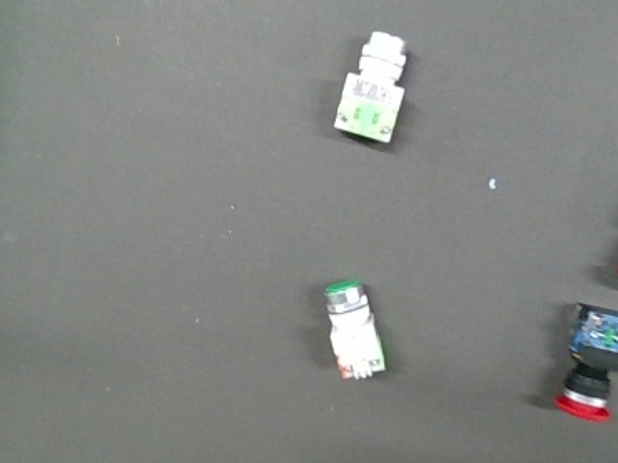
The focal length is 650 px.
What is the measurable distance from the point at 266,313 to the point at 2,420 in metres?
0.23

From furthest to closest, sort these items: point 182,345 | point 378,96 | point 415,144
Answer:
1. point 182,345
2. point 415,144
3. point 378,96

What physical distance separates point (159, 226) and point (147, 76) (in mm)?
101

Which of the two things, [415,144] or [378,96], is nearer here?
[378,96]

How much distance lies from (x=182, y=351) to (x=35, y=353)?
0.11 meters

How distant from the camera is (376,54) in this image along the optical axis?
412 millimetres

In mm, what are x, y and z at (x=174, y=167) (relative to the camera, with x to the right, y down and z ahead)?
(-92, -42, 455)

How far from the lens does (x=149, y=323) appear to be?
1.547 ft

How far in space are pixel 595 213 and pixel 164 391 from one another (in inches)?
13.06

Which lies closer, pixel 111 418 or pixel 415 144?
pixel 415 144

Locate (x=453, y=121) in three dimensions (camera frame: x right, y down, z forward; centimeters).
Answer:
(9.6, -7.2, 43.3)

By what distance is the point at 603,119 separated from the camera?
1.389ft

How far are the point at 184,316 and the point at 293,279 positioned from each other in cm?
8.4

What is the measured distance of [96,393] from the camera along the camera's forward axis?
0.48 m

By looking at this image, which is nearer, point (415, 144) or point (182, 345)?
point (415, 144)

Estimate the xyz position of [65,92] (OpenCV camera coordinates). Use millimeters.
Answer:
(-164, -92, 455)

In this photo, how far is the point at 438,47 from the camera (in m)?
0.43

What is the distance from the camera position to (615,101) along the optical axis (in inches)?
16.59

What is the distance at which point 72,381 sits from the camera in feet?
1.58

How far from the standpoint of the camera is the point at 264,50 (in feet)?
1.44

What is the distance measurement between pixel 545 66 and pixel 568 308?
0.16 metres

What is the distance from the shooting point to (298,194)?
44.9cm

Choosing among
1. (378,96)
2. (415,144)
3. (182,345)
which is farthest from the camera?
(182,345)
